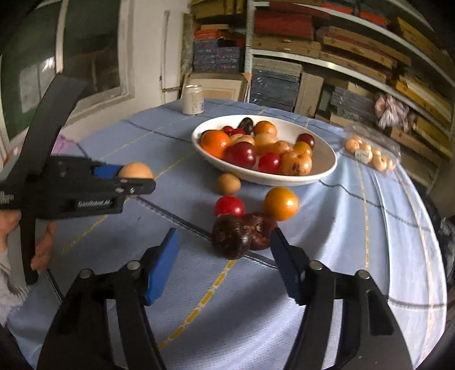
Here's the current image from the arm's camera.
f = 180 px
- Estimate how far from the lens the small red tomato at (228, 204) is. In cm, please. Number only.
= 17.2
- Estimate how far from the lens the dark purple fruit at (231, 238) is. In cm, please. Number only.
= 13.9
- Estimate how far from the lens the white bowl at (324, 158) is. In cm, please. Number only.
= 27.0
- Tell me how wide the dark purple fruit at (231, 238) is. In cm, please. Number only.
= 3.4
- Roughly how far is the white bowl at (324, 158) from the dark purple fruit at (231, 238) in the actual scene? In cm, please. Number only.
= 23.4
